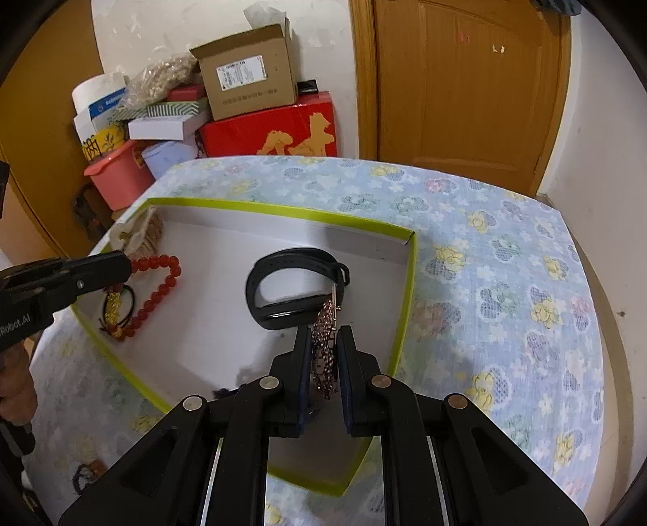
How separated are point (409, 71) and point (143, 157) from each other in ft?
2.809

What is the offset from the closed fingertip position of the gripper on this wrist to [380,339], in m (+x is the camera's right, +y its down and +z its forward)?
(0.033, 0.004, 0.012)

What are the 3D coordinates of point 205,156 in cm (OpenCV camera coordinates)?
(-36.5, -36.1, 65.9)

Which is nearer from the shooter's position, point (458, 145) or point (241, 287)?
point (241, 287)

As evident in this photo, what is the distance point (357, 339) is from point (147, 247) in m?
0.196

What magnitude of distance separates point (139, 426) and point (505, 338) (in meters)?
0.256

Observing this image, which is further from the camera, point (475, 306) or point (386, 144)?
point (386, 144)

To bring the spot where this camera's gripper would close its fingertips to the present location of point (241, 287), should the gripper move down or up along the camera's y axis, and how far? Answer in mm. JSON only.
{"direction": "up", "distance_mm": 25}

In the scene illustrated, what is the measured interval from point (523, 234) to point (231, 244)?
0.273 metres

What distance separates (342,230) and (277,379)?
11.5 cm

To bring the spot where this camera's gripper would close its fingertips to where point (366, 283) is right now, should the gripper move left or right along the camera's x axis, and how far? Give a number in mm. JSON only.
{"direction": "right", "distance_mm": 29}

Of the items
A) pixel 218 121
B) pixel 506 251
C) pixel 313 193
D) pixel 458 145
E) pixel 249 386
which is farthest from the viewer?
pixel 458 145

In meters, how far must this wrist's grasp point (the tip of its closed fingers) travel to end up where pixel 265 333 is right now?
0.042

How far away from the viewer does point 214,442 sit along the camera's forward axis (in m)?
0.063

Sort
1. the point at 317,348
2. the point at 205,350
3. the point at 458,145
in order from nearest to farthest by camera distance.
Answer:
the point at 317,348 → the point at 205,350 → the point at 458,145

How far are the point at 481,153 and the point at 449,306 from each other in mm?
948

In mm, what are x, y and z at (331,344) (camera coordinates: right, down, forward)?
(4, 35, 116)

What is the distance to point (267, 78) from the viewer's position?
0.501m

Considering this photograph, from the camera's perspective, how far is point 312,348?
11.5cm

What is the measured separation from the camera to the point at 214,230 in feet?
0.707

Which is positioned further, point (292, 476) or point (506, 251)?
point (506, 251)

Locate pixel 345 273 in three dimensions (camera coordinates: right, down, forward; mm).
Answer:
(15, 1, 156)

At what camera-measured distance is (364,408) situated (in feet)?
0.231

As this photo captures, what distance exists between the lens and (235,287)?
0.571 ft

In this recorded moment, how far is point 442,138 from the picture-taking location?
0.734 m

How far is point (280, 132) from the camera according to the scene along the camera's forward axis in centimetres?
62.3

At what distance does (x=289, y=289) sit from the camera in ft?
0.553
